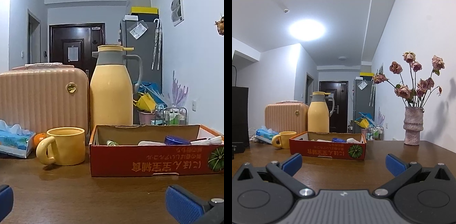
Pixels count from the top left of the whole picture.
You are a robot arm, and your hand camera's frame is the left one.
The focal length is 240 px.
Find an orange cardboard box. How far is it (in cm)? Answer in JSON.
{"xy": [161, 164], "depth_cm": 48.1}
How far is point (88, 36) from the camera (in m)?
4.71
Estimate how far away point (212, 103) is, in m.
1.66
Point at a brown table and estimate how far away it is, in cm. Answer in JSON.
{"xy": [77, 202], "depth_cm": 39.4}
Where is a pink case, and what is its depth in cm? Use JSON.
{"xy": [39, 100], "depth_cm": 70.5}
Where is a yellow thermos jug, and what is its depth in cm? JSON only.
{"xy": [112, 88], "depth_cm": 70.5}
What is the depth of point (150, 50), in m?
3.12
